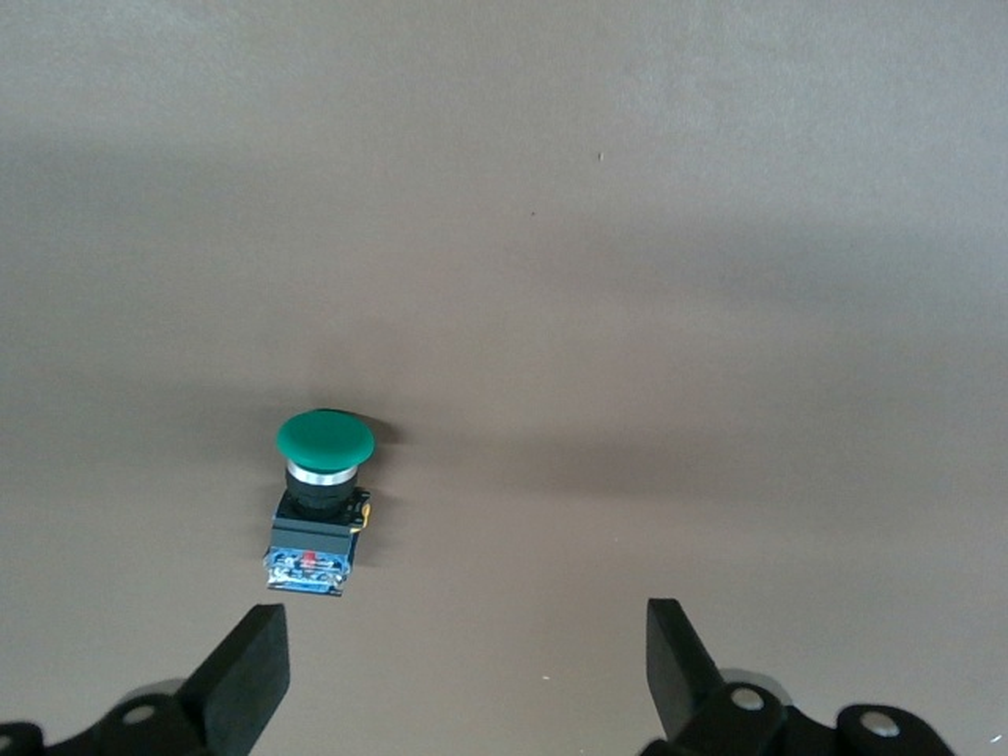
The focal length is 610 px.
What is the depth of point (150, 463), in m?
0.269
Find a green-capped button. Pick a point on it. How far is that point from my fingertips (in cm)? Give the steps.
Where the fingertips would meet: pixel (470, 615), depth ≈ 16.4 cm
Green-capped button: pixel (320, 440), depth ≈ 24.7 cm
Ahead = object depth - fingertip depth = 24.7 - 16.4 = 8.3 cm
Right of the fingertips ≈ -6.6 cm
Down from the fingertips ≈ -4.0 cm
Total distance = √(ahead² + right² + down²) = √(8.3² + (-6.6)² + (-4.0)²) = 11.3 cm
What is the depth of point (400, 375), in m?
0.263
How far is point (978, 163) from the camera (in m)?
0.247
